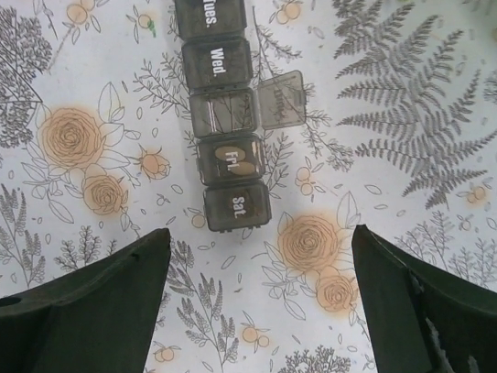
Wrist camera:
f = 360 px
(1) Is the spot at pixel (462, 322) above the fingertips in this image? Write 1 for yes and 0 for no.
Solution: 0
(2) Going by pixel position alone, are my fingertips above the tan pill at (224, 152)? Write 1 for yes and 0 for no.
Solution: 0
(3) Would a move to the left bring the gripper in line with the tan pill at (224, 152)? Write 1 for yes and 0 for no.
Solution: 1
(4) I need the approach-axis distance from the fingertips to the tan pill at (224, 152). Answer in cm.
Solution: 7.4 centimetres
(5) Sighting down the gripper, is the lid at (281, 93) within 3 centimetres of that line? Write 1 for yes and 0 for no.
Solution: 1
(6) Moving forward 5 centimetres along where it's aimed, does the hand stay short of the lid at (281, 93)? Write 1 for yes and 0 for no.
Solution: 1
